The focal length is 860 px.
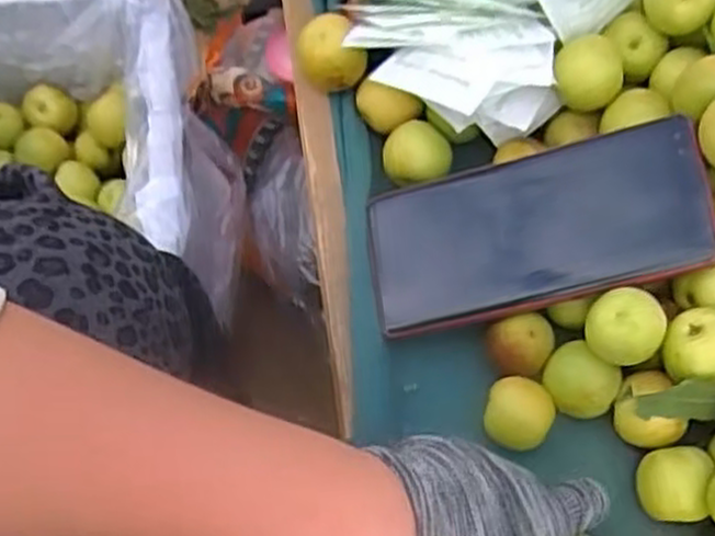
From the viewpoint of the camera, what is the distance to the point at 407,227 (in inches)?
17.22

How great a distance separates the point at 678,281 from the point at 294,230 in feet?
1.07

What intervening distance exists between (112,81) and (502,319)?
46.5cm

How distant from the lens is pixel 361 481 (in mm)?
284

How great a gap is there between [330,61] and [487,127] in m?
0.09

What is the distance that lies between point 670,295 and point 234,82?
1.295 ft

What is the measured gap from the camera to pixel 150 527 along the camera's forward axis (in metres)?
0.28

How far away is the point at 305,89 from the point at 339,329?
0.14 meters

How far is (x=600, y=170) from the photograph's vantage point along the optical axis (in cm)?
41.5

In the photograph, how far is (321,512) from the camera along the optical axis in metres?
0.27

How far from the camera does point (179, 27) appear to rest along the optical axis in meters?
0.69

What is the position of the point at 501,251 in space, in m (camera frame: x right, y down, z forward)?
(0.072, -0.007, 0.422)

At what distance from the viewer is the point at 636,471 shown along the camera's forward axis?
1.304 ft

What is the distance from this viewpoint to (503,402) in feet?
1.29

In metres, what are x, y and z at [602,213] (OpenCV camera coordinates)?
(0.118, -0.025, 0.411)

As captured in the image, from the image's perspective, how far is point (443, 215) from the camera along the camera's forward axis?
435mm

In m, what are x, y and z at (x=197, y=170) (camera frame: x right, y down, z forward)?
(-0.119, -0.070, 0.679)

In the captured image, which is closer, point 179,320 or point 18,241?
point 18,241

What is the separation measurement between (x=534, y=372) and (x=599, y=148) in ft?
0.37
